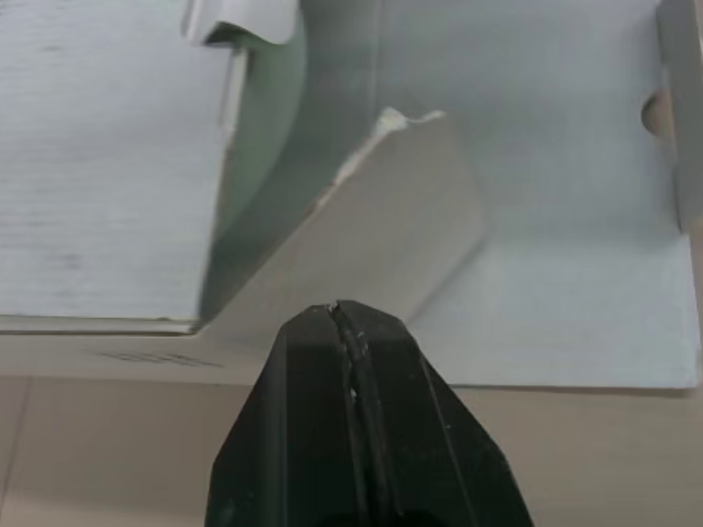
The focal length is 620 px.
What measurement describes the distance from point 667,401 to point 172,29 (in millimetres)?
142

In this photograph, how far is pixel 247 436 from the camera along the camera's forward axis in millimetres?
66

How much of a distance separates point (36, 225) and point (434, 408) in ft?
0.28

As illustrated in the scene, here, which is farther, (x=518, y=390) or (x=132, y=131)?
(x=518, y=390)

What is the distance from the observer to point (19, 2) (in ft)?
0.47

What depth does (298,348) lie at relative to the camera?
79mm

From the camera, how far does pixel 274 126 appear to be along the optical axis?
13.1 centimetres

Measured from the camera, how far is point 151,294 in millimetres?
103

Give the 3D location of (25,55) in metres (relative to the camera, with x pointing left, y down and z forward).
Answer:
(0.073, -0.047, 0.134)

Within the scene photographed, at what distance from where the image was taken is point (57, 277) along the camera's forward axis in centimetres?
10.9

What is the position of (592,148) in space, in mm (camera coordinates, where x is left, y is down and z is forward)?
(-68, -33, 181)

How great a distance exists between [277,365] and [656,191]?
5.35 inches

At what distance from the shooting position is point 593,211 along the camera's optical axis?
6.87 inches

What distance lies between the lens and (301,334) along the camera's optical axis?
3.36 inches

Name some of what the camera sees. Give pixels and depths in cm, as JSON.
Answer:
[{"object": "fan", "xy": [274, 115], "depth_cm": 13.1}]

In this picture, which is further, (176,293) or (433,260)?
(433,260)

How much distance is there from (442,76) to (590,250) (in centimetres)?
7.5

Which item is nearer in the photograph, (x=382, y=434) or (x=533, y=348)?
(x=382, y=434)
